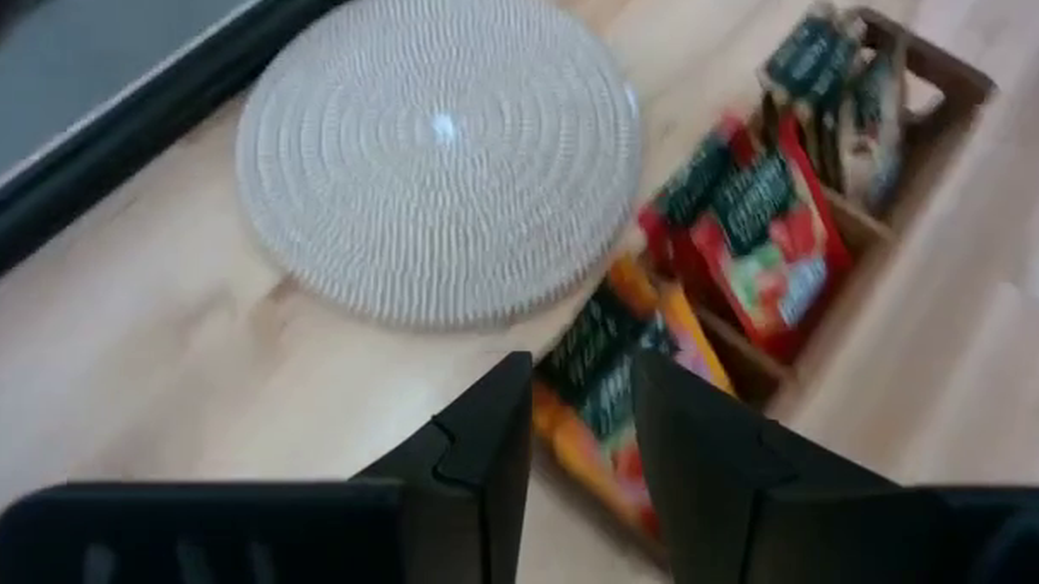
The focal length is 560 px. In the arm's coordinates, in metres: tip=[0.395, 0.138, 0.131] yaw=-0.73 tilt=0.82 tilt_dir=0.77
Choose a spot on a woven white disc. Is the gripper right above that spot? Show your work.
Woven white disc: at (439, 165)
Going straight down, the gripper lands at: (554, 440)
Error right in the picture ≈ -0.048 m
Error up in the picture ≈ 0.137 m
Picture right, in the arm's axes = (cos(yaw), sin(yaw)) = (cos(-0.73), sin(-0.73)) = (0.745, -0.667)
Picture up, in the arm's axes = (-sin(yaw), cos(yaw)) = (0.667, 0.745)
Move = error right × picture right + error up × picture up = -0.048 × (0.745, -0.667) + 0.137 × (0.667, 0.745) = (0.056, 0.134) m
New position = tip + move = (0.395, 0.138) + (0.056, 0.134) = (0.451, 0.272) m
Length of the move = √(0.056² + 0.134²) = 0.145 m
Lined up (within 0.02 m)? 0.145 ≥ 0.02, so no
